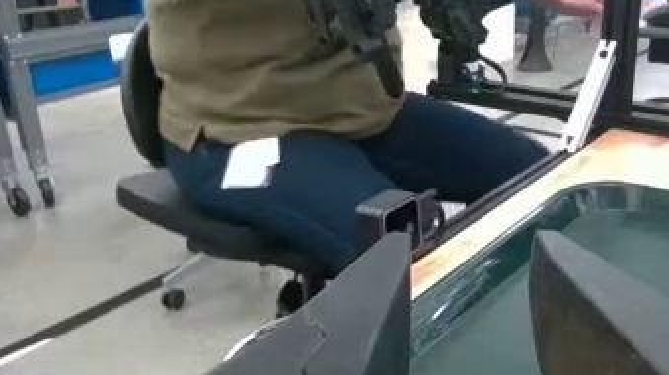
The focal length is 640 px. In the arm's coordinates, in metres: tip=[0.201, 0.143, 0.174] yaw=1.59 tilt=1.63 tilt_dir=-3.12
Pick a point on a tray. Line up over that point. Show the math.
Tray: pixel (468, 366)
Going straight down, the gripper lands: below the picture
Offset right in the picture ≈ 0.019 m
Offset up in the picture ≈ 0.230 m
Picture right, in the arm's axes = (cos(yaw), sin(yaw)) = (cos(1.59), sin(1.59)) = (-0.019, 1.000)
Picture up, in the arm's axes = (-sin(yaw), cos(yaw)) = (-1.000, -0.019)
Move = offset right * picture right + offset up * picture up = 0.019 * (-0.019, 1.000) + 0.230 * (-1.000, -0.019) = (-0.230, 0.015) m
Goal = tip + move = (0.201, 0.143) + (-0.230, 0.015) = (-0.029, 0.158) m
Distance to move = sqrt((-0.230)^2 + 0.015^2) = 0.230 m
Lined up before moving (within 0.02 m)? 0.230 >= 0.02, so no
